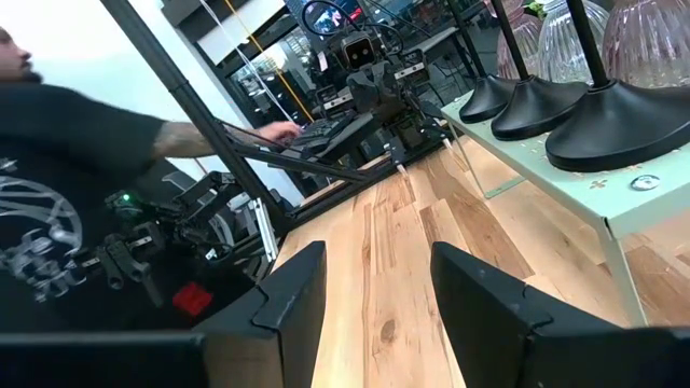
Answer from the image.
**Question:** If I'm the end effector, what's the offset to the candle holder seen at (x=626, y=125) from my fingertips?
[A] right: 12cm / down: 3cm / forward: 7cm
[B] left: 12cm / up: 3cm / forward: 7cm
[C] right: 12cm / up: 3cm / forward: 7cm
[D] left: 12cm / down: 3cm / forward: 7cm
**Answer:** C

